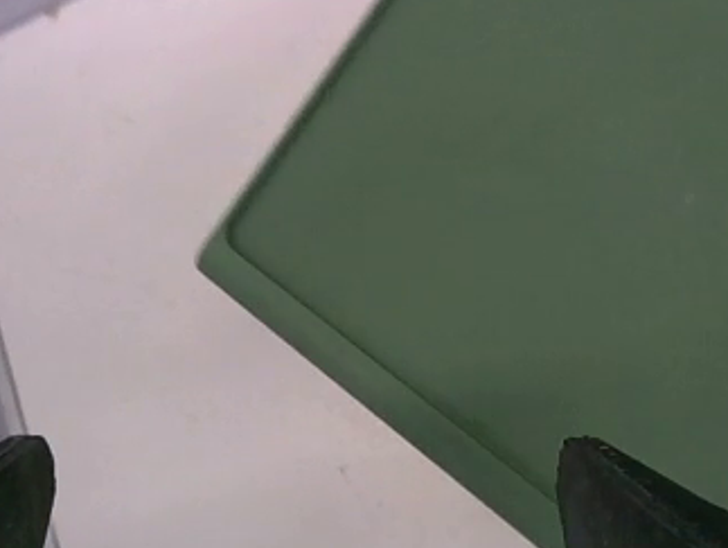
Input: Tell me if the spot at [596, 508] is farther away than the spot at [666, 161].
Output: Nope
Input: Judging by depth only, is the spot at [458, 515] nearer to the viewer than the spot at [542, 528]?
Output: Nope
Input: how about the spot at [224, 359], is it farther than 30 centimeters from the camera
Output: Yep
